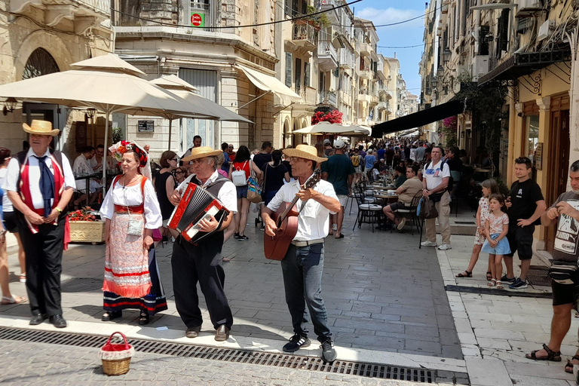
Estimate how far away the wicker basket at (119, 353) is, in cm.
462.9
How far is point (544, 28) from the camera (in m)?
9.188
